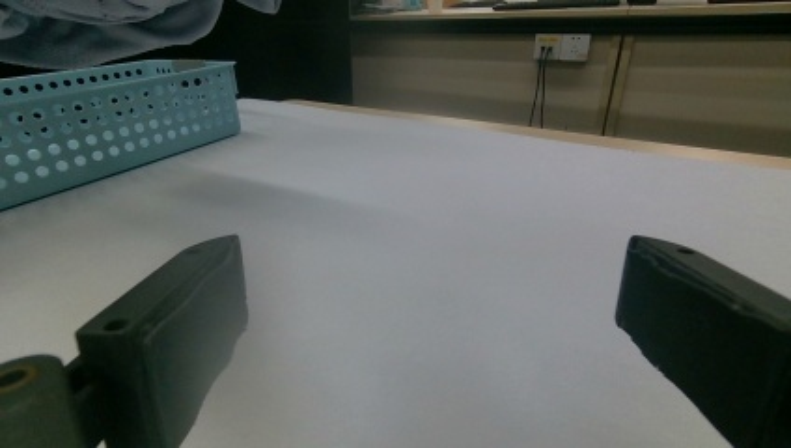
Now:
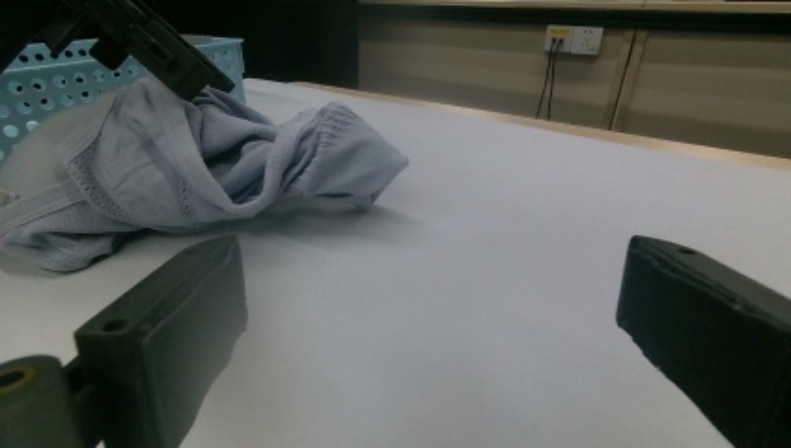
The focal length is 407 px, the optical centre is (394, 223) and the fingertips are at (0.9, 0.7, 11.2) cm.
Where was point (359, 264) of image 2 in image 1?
[356, 266]
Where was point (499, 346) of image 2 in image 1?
[490, 345]
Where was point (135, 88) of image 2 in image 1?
[131, 113]
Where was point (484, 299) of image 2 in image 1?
[476, 299]
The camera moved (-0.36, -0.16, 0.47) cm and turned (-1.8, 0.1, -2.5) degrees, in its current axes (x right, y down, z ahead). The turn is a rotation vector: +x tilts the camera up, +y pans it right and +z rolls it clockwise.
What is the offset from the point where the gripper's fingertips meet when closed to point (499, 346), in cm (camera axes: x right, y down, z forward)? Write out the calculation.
In image 1: (490, 345)
Lens distortion: small, but there's too little parallax to triangulate reliably
Depth by eye ~ 18.0 cm
Right of the camera = (x - centre x) * depth / focal length = (499 - 394) * 18.0 / 407 = 4.6 cm
Down from the camera = (y - centre y) * depth / focal length = (346 - 223) * 18.0 / 407 = 5.4 cm
Offset = (right, down, depth) - fingertips = (4.6, 5.4, 18.0) - (0.9, 0.7, 11.2) = (3.7, 4.7, 6.8) cm
Is that point where the fingertips would close? no
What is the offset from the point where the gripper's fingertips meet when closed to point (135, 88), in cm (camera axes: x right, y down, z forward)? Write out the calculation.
In image 1: (131, 113)
Lens distortion: small
With the camera's turn undone = (131, 113) rotated by (1.8, -0.1, 2.5) degrees = (133, 87)
Shift in x = 133 - 135 = -2 px, too small to triangulate
Depth by eye ~ 23.6 cm
Right of the camera ~ -15.2 cm
Down from the camera ~ -7.9 cm
Offset = (right, down, depth) - fingertips = (-15.2, -7.9, 23.6) - (0.9, 0.7, 11.2) = (-16.1, -8.6, 12.4) cm
Is that point where the fingertips would close? no
